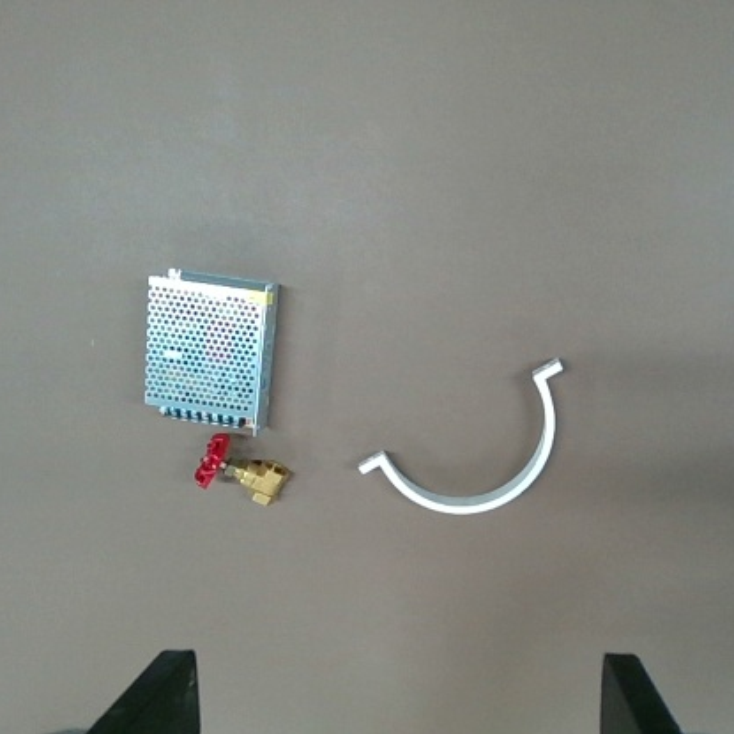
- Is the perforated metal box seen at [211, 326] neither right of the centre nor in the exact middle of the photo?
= yes
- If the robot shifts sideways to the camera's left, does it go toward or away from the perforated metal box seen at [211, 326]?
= toward
